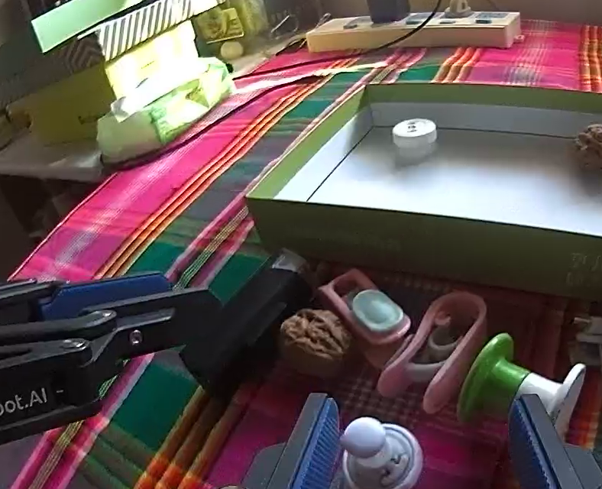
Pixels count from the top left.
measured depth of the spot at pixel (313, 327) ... 17 cm
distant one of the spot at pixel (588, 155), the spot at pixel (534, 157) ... The spot at pixel (534, 157)
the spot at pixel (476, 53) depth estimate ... 43 cm
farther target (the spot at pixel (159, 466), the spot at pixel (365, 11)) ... The spot at pixel (365, 11)
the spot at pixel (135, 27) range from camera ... 46 cm
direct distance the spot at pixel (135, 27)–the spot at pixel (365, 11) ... 39 cm
